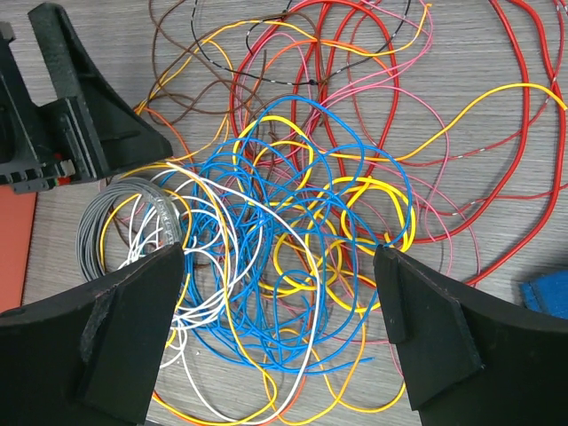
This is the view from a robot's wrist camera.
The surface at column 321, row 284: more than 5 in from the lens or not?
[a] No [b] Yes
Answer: [b] Yes
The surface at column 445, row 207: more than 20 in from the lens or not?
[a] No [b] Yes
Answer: [a] No
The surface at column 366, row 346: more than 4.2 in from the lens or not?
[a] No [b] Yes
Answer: [b] Yes
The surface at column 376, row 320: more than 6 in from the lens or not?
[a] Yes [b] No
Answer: [a] Yes
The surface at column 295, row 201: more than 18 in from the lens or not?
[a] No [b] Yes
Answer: [a] No
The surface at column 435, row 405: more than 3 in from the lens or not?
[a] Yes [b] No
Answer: [a] Yes
